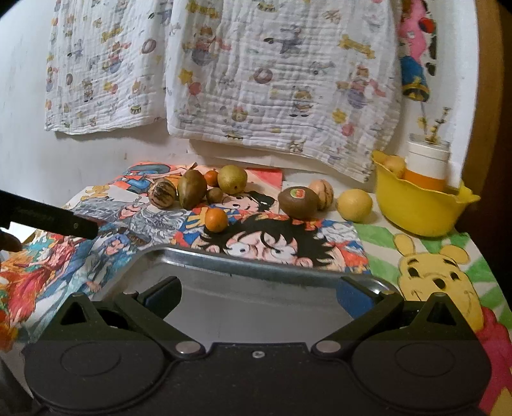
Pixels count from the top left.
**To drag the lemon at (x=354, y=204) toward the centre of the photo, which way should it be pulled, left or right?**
left

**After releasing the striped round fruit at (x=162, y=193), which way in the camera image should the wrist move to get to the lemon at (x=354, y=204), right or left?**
right

